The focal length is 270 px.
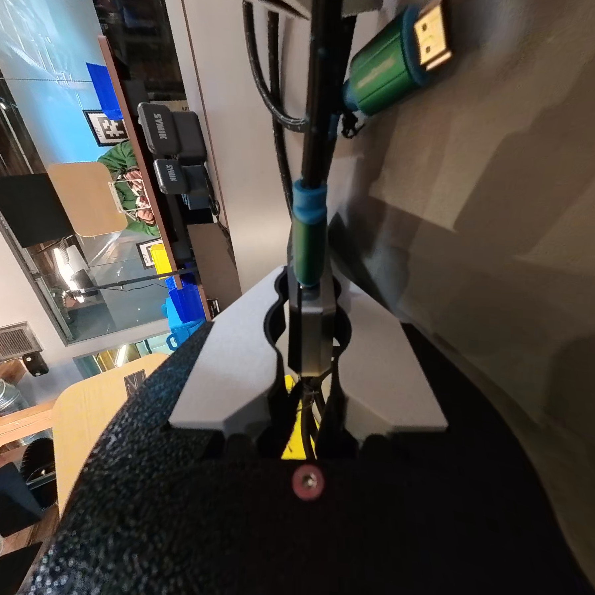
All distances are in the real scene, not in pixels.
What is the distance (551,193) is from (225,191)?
0.421m

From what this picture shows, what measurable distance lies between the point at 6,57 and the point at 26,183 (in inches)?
105.14

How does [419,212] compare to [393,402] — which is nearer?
[393,402]

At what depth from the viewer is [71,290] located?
4.652 feet

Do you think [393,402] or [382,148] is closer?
[393,402]

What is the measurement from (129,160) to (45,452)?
6.472ft

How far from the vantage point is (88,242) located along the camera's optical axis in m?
3.309

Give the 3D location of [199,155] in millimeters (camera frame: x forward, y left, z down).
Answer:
(474, 170, -250)

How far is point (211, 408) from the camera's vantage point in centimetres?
6.7

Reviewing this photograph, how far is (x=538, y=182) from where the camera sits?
0.220 feet

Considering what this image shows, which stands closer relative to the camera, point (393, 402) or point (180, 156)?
point (393, 402)

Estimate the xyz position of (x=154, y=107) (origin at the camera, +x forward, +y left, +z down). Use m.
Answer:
(0.427, 0.223, -0.301)

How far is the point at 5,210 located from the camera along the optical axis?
3.792 ft

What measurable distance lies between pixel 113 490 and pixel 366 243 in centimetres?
12.9

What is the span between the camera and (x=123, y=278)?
11.804 feet

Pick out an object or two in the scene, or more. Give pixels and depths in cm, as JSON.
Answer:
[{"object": "black HDMI switch", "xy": [311, 333], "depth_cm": 9.7}]

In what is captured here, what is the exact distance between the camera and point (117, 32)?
279.9 cm

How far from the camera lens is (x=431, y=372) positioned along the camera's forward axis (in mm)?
75
